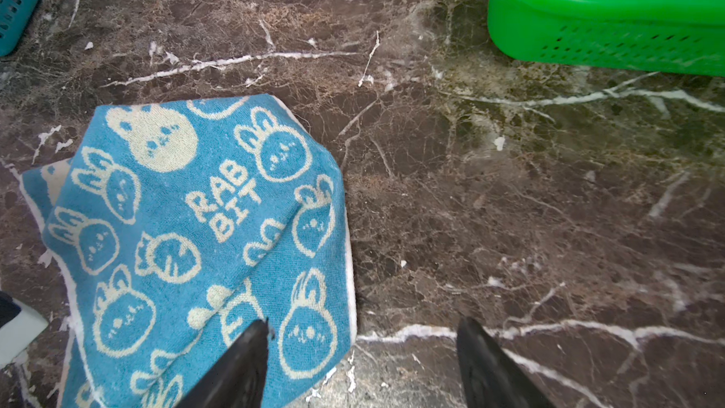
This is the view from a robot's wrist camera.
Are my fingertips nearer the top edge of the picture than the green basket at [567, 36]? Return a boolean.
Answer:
False.
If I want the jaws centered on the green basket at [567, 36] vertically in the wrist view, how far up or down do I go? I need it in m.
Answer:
0.084 metres up.
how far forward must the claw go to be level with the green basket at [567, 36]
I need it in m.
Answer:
0.136 metres.
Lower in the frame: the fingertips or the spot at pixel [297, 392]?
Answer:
The spot at pixel [297, 392].
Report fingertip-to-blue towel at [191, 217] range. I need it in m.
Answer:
0.190 metres.
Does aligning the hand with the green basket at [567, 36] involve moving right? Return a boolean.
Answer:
True
